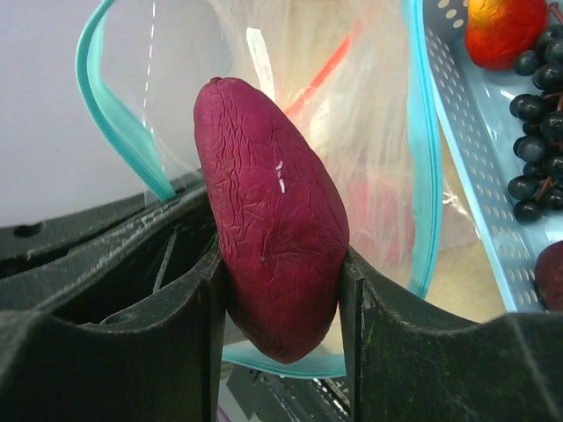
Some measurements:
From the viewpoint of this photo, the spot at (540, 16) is 253 mm away.
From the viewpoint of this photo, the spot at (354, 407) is 79 mm away.
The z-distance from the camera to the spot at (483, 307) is 285 mm.
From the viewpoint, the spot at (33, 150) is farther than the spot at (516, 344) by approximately 498 mm.
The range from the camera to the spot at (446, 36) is 309 mm.
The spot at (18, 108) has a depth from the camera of 500 mm.
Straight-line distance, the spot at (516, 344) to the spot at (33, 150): 658 mm.
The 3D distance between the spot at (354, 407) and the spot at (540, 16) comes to 311 mm.
